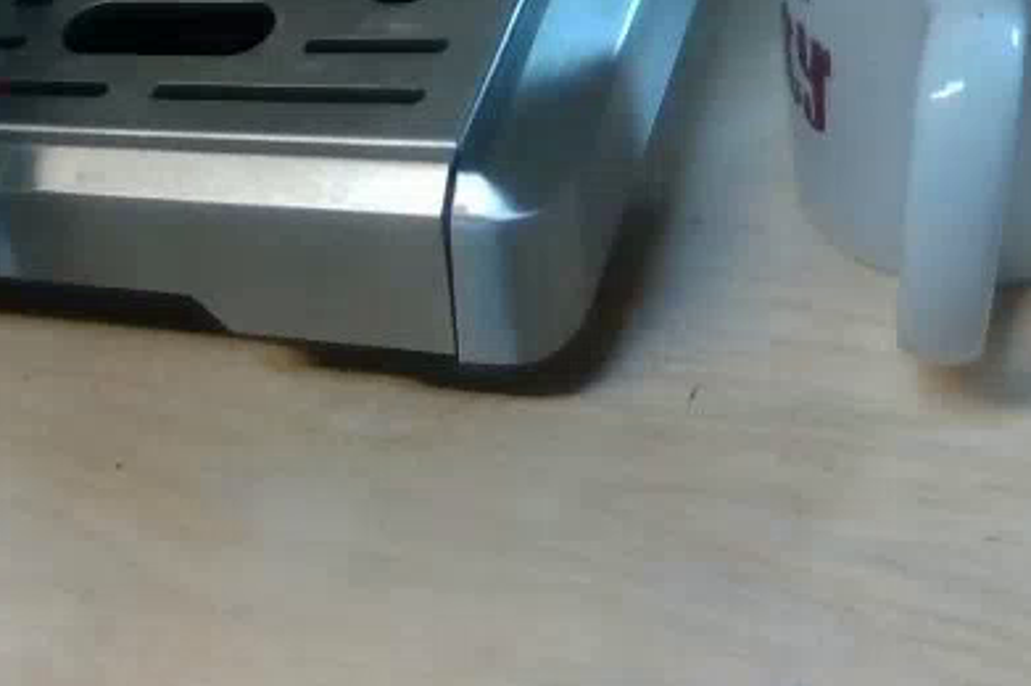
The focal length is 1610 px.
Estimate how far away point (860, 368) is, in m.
0.34
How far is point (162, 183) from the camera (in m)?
0.36
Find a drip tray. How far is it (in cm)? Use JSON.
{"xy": [325, 101], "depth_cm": 35.5}
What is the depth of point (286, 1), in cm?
37.9
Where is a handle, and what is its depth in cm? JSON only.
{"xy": [976, 40], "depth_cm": 27.4}
